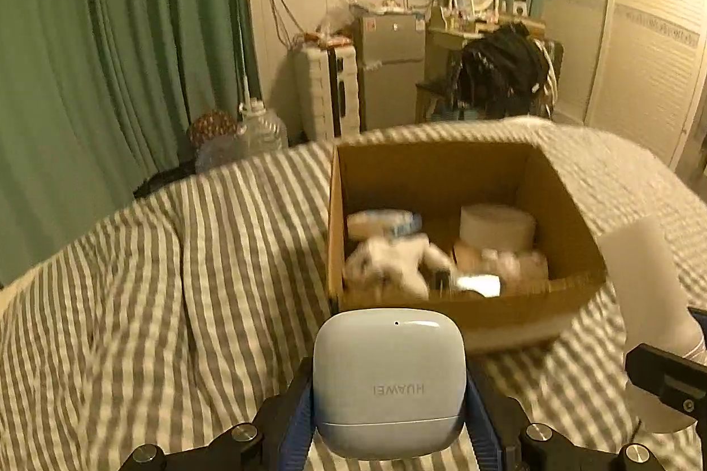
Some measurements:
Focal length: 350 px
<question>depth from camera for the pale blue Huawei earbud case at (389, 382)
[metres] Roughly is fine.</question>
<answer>0.09 m</answer>
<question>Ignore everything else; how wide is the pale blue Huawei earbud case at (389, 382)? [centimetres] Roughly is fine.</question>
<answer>5 cm</answer>
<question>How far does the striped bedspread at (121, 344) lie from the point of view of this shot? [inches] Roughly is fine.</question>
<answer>9 in</answer>
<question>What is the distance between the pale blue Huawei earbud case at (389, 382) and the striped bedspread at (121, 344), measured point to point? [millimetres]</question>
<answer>252 mm</answer>
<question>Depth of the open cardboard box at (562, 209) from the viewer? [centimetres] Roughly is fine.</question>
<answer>30 cm</answer>
